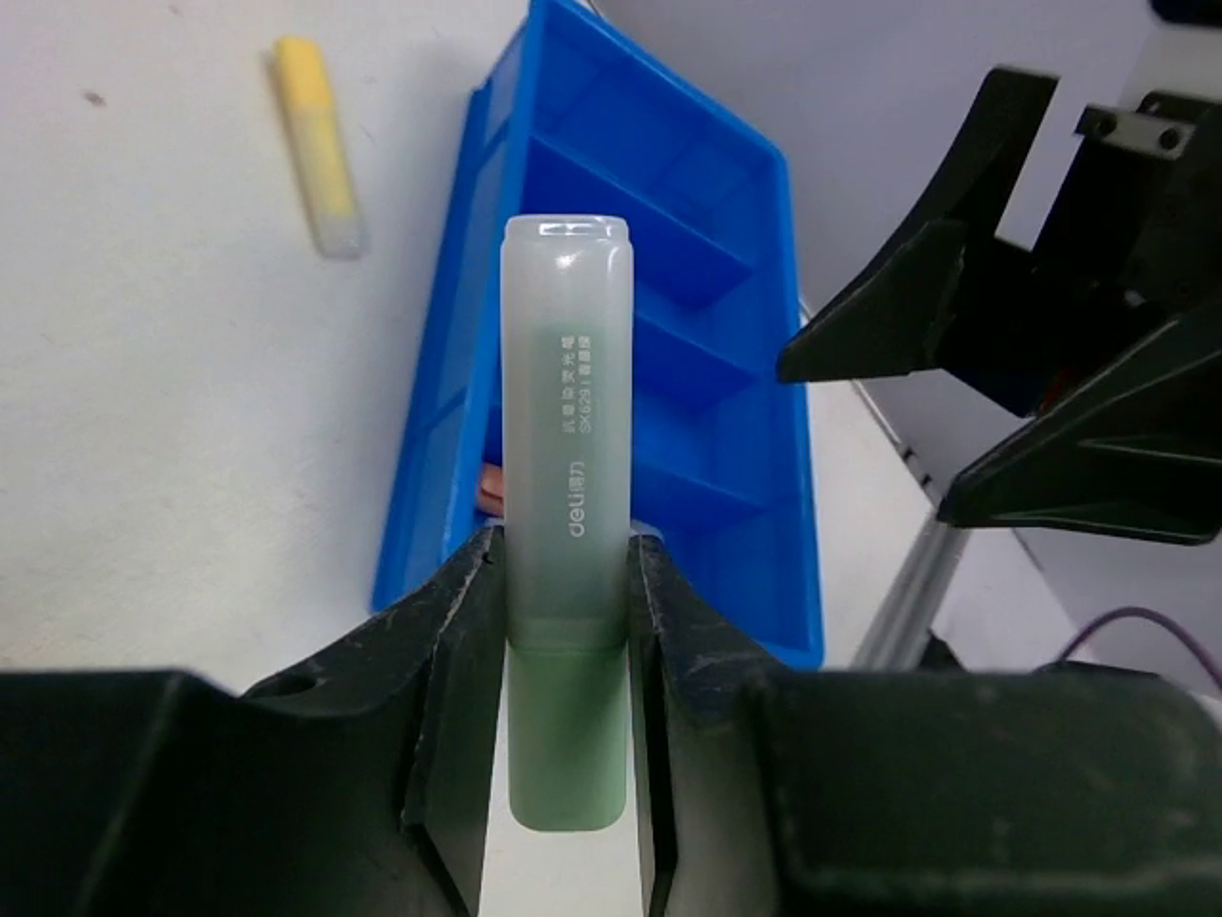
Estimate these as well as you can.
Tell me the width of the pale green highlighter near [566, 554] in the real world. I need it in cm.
Probably around 2.2 centimetres.
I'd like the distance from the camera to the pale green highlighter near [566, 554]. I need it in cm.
I'd say 13.0 centimetres.
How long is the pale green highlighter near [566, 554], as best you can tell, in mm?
Best guess, 111 millimetres.
